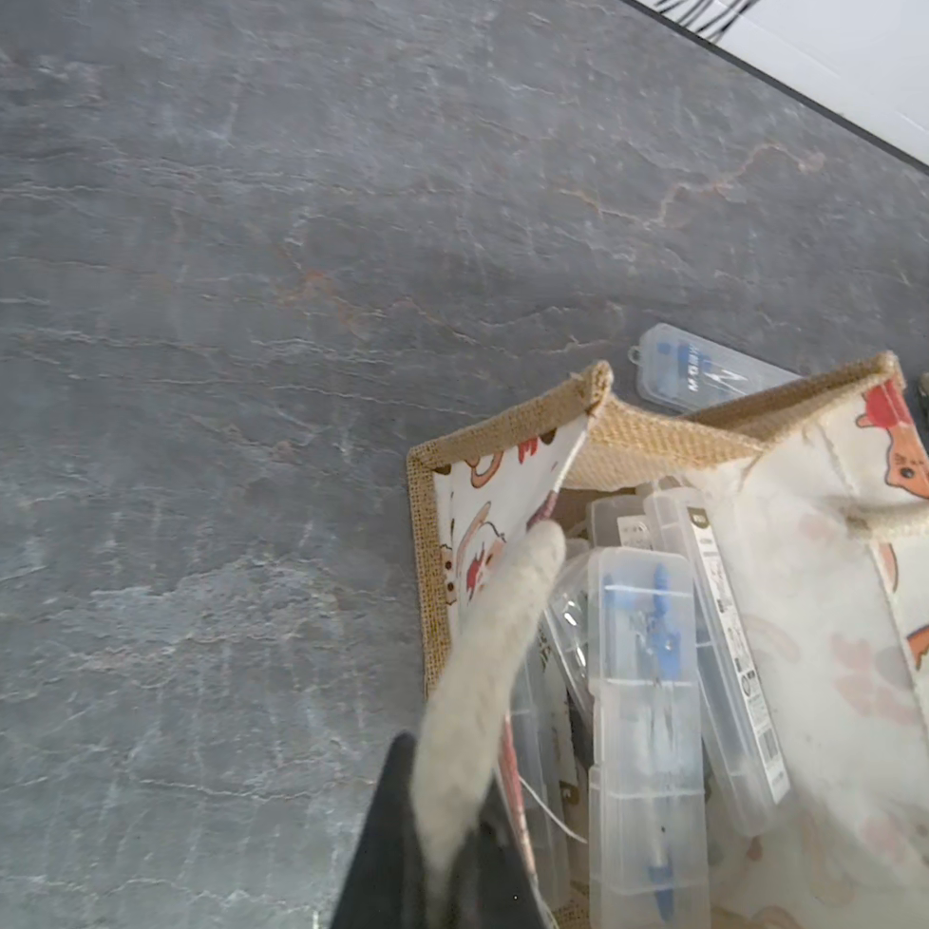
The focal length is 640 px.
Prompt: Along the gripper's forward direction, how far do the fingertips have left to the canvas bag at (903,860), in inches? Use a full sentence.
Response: Along the tool axis, the canvas bag at (903,860) sits beyond the tool tip by 2.8 inches.

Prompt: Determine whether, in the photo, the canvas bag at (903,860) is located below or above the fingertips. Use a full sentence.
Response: The canvas bag at (903,860) appears below the fingertips in the photo.

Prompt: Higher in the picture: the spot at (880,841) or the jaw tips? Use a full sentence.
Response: In the picture, the jaw tips appear higher than the spot at (880,841).

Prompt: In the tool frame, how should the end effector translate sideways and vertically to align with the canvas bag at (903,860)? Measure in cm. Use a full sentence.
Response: The sideways and vertical offset from the gripper's axis to the canvas bag at (903,860) is 16.6 centimetres to the right and 15.4 centimetres down.

